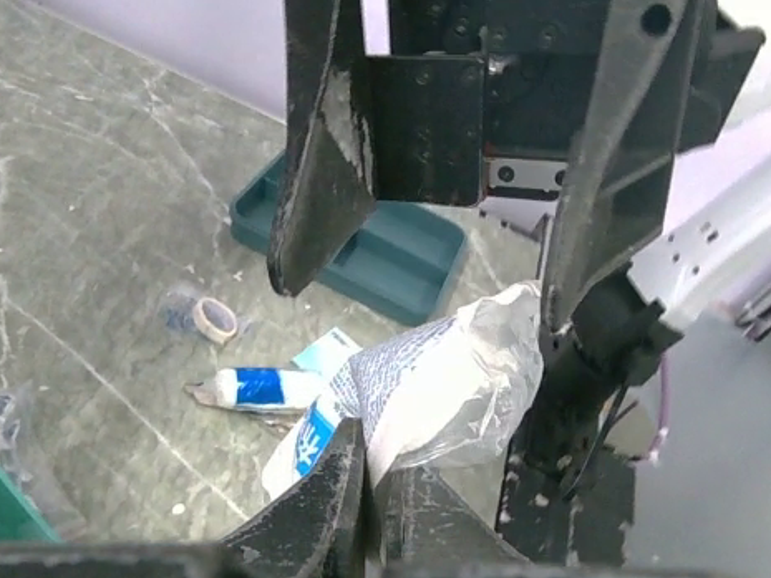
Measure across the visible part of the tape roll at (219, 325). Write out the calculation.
Real span ~ 3.9 cm
Edges: (194, 304), (233, 335)
Apparent span = sqrt((233 - 194)**2 + (335 - 304)**2) = 50 px
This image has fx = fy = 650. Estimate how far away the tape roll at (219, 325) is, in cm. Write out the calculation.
Depth = focal length * real span / apparent span = 650 * 3.9 / 50 = 50.7 cm
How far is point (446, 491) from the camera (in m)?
0.101
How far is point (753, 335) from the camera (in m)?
0.818
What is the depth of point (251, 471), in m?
0.469
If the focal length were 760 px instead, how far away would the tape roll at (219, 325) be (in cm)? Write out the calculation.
Depth = focal length * real span / apparent span = 760 * 3.9 / 50 = 59.3 cm
